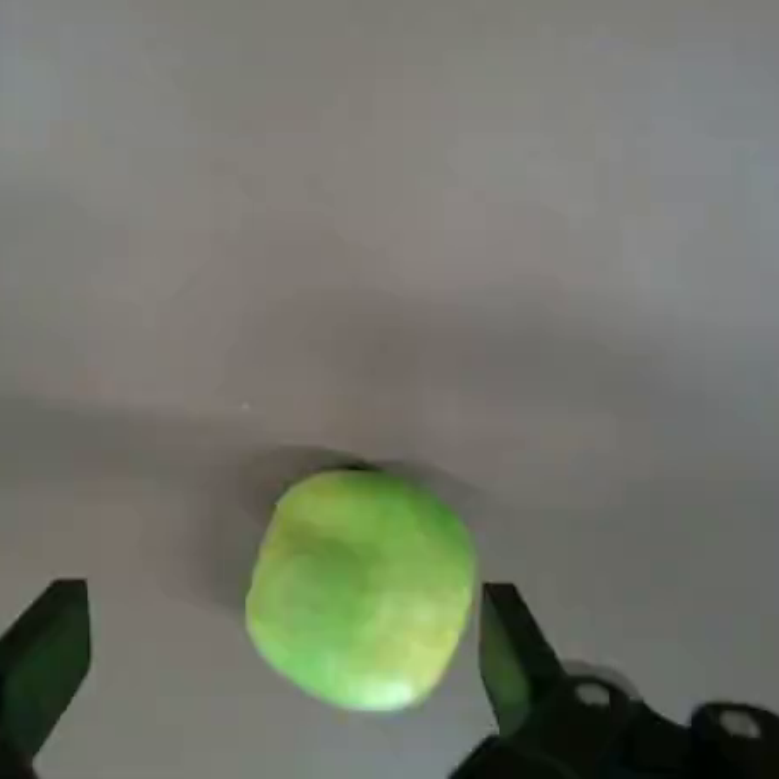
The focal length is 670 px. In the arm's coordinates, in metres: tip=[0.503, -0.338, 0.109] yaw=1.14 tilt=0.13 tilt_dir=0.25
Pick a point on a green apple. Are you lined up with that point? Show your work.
Green apple: pixel (361, 594)
Spot straight below the gripper: (284, 441)
Offset right in the image ≈ 0.022 m
Offset up in the image ≈ -0.027 m
Image right, in the arm's axes = (cos(yaw), sin(yaw)) = (cos(1.14), sin(1.14)) = (0.418, 0.909)
Image up, in the arm's axes = (-sin(yaw), cos(yaw)) = (-0.909, 0.418)
Move = offset right × image right + offset up × image up = 0.022 × (0.418, 0.909) + (-0.027) × (-0.909, 0.418) = (0.034, 0.009) m
Target = tip + move = (0.503, -0.338) + (0.034, 0.009) = (0.537, -0.329) m
Length of the move = √(0.034² + 0.009²) = 0.035 m
Lined up (within 0.02 m)? 0.035 ≥ 0.02, so no
